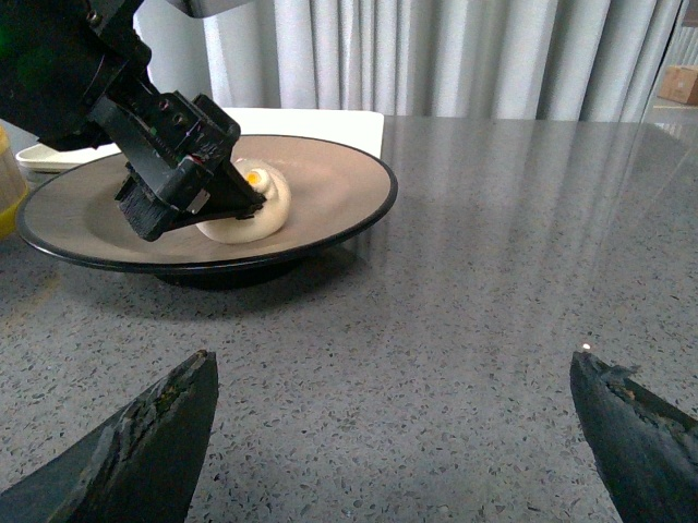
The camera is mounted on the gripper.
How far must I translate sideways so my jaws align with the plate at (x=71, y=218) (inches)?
Left by 6.9 inches

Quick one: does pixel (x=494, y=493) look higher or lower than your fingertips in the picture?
Lower

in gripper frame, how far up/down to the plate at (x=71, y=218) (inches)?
Down by 1.4 inches

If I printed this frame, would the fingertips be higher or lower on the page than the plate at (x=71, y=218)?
Lower

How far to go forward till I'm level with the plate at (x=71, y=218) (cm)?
~16.4 centimeters

